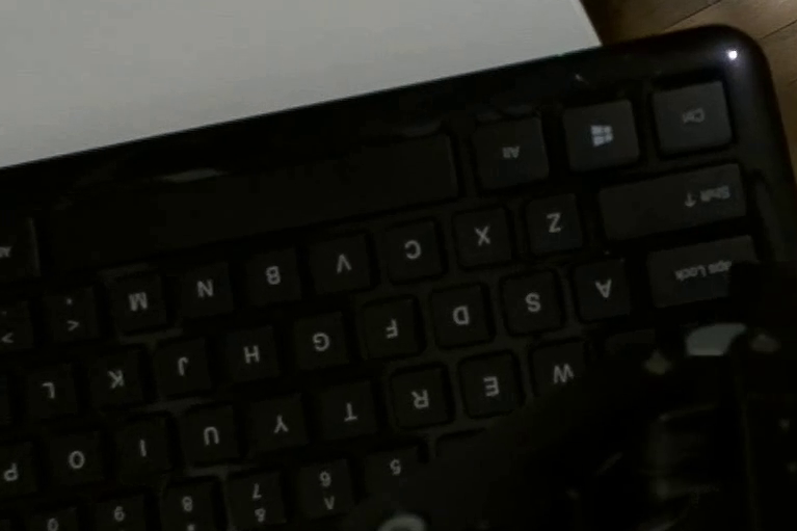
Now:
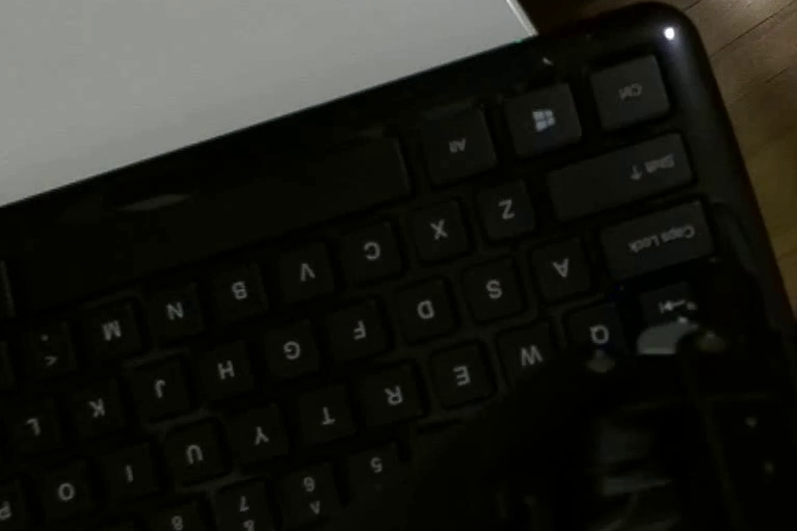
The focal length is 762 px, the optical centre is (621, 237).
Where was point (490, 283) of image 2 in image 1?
[530, 295]
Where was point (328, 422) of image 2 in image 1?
[351, 418]
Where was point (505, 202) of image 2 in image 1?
[553, 214]
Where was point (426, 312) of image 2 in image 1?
[461, 317]
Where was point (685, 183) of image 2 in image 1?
[738, 216]
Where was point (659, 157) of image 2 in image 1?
[715, 187]
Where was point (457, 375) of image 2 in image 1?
[487, 385]
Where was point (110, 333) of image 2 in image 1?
[136, 304]
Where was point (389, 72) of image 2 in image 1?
[443, 65]
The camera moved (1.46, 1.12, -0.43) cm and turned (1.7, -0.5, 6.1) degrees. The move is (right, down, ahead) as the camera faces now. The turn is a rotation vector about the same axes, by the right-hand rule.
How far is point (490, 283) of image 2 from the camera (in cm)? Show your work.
Same point in image 1: (530, 295)
Lens distortion: small
With the camera's turn undone = (530, 295) rotated by (-1.7, 0.5, -6.1) degrees = (544, 327)
Shift in x = 544 - 490 = 54 px
Pixels from centre = 544 - 621 = -77 px
Depth = (focal length · move right - pixels from centre · move ahead) / shift = (762 · 1.46 - (-77) · (-0.43)) / 54 = (1112.52 - 33.11) / 54 = 1079.41 / 54 = 20.0 cm
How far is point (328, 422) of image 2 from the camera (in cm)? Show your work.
Same point in image 1: (351, 418)
Lens distortion: small
With the camera's turn undone = (351, 418) rotated by (-1.7, 0.5, -6.1) degrees = (378, 469)
Shift in x = 378 - 328 = 50 px
Pixels from centre = 378 - 621 = -243 px
Depth = (focal length · move right - pixels from centre · move ahead) / shift = (762 · 1.46 - (-243) · (-0.43)) / 50 = (1112.52 - 104.49) / 50 = 1008.03 / 50 = 20.2 cm
